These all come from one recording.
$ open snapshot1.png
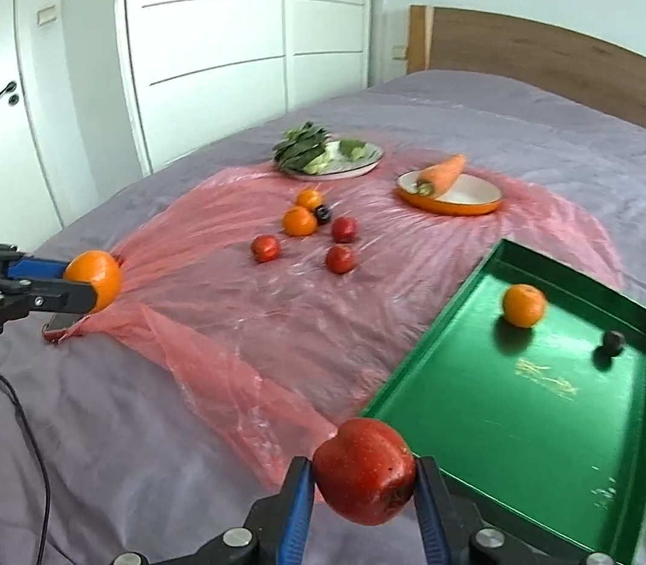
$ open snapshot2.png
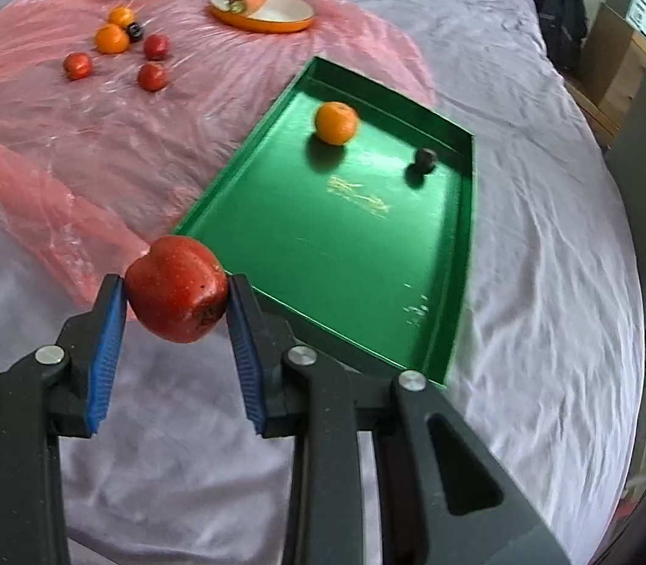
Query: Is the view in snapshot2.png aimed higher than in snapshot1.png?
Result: no
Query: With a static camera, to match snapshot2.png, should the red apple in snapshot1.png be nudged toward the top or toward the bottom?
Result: toward the top
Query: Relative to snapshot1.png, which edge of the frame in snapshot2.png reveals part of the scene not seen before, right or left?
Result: right
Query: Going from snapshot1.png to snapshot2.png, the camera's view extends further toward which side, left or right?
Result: right
